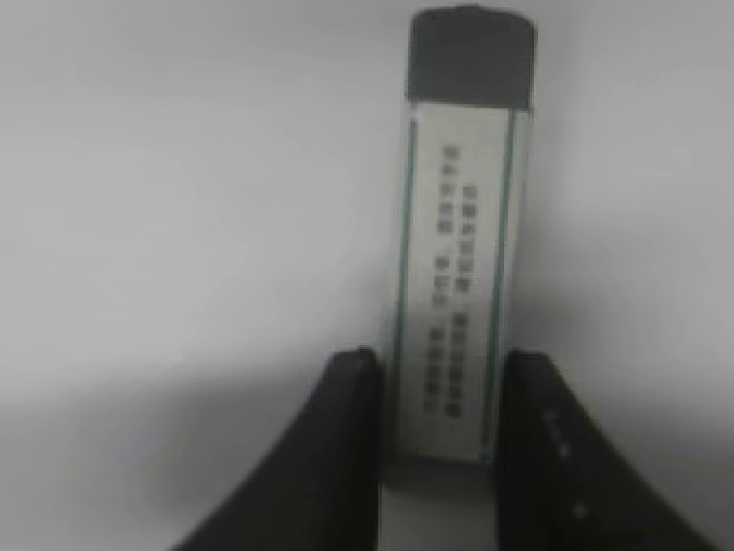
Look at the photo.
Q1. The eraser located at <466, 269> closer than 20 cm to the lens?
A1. yes

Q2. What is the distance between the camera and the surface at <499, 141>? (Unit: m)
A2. Approximately 0.11 m.

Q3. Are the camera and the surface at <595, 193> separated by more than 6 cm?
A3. yes

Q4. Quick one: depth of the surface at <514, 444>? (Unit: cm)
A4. Maybe 10 cm.

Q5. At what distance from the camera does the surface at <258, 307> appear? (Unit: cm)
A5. Roughly 14 cm.

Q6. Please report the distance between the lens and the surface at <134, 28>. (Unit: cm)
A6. Close to 14 cm.

